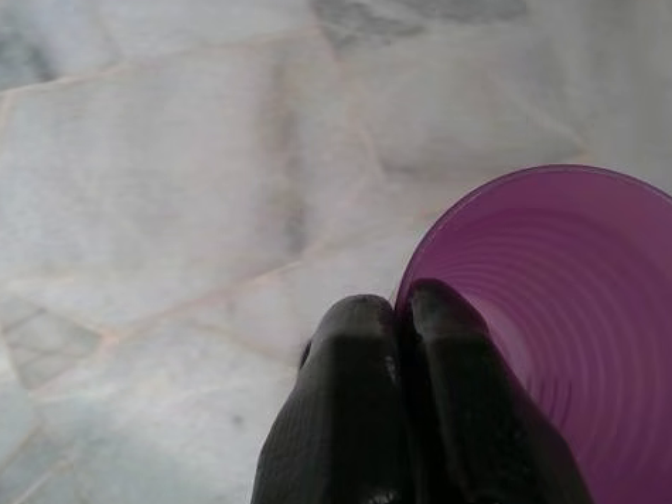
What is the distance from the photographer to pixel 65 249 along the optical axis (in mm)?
650

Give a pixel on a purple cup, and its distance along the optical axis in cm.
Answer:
(613,360), 12.7 cm

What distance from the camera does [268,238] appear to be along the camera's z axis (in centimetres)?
66.3

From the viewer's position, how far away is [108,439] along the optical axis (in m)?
0.63

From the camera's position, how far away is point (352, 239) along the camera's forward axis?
26.32 inches

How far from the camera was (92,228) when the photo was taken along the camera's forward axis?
65.5 centimetres

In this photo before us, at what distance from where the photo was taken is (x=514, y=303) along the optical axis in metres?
0.14

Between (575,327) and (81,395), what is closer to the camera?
(575,327)

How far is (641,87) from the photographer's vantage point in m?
0.79

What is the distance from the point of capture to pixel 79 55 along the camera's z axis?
67.8 centimetres

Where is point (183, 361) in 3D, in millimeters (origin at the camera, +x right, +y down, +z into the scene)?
(-170, 123, 641)

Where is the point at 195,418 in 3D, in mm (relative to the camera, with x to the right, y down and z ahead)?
(-155, 185, 634)

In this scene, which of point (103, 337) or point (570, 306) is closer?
point (570, 306)

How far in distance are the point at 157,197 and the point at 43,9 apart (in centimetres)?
25.9

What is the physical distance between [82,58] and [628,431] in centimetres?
71.2

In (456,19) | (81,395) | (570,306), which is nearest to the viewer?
(570,306)

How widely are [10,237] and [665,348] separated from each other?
686 millimetres

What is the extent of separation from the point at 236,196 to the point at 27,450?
14.17 inches
